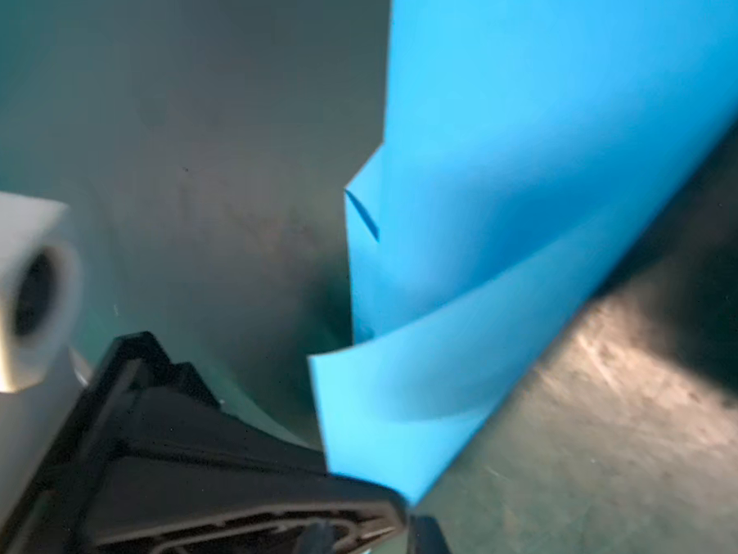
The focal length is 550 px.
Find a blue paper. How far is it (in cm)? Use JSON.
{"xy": [581, 58], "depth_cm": 9.7}
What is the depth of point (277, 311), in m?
0.211
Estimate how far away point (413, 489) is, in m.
0.145
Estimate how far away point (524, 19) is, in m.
0.103
